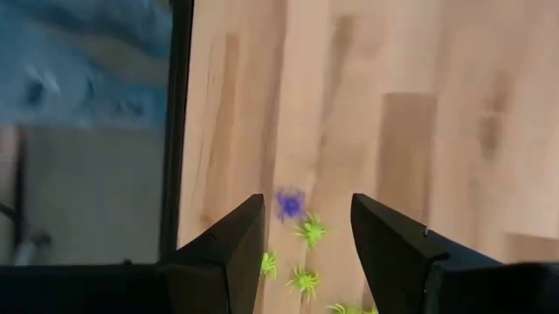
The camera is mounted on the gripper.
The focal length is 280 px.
Operator: How far does the camera sit from the surface at (193, 28) (inches)? Reply in plain English.
Robot: The camera's distance to the surface at (193, 28) comes out to 10.8 inches.
Operator: which one is more distant the surface at (227, 262) or the surface at (372, 131)
Reply in plain English.
Robot: Of the surface at (227, 262) and the surface at (372, 131), the more distant from the viewpoint is the surface at (372, 131).
Operator: What distance is the surface at (279, 276) from the camera at (inches)? Reply in plain English.
Robot: The surface at (279, 276) has a depth from the camera of 10.2 inches.
Operator: How far away does the surface at (356, 270) sit from the point where this was shot (inches)? Reply in plain English.
Robot: The camera sees the surface at (356, 270) at a depth of 9.5 inches.
Operator: In this photo, does the surface at (228, 180) lie less than 20 inches from the point the shot was taken from? Return a boolean.
Robot: true
